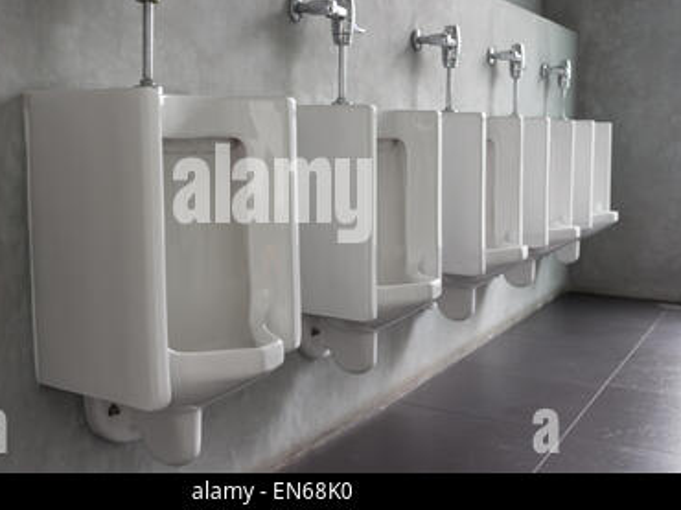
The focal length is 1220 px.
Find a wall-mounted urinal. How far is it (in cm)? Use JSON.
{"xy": [381, 201], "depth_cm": 323.6}
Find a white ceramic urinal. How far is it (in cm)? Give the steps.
Position in the image: (155, 262)
Opposite edges: (140, 89), (173, 461)
Apparent span = √((173 − 140)² + (461 − 89)²) = 373 px
Physical span ≈ 75.9 cm
Depth = focal length × physical span ÷ apparent span = 1220 × 75.9 ÷ 373 = 248.3 cm
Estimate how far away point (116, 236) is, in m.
2.39
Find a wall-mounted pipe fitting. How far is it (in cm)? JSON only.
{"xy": [339, 26], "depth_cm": 313.6}
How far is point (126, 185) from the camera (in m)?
2.36
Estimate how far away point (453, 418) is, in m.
3.57
